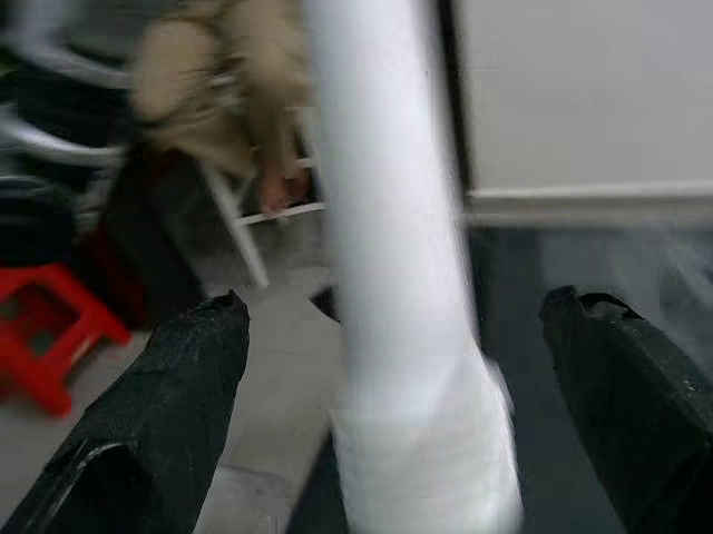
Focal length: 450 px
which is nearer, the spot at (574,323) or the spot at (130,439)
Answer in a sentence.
Between the spot at (574,323) and the spot at (130,439), the one that comes first in depth is the spot at (130,439).
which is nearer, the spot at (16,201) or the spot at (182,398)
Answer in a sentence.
Between the spot at (16,201) and the spot at (182,398), the one that comes first in depth is the spot at (182,398).
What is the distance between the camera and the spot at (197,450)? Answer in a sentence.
The camera is separated from the spot at (197,450) by 73 millimetres.
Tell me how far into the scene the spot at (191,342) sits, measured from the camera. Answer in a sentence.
Relative to the camera, the spot at (191,342) sits at a depth of 76 millimetres.
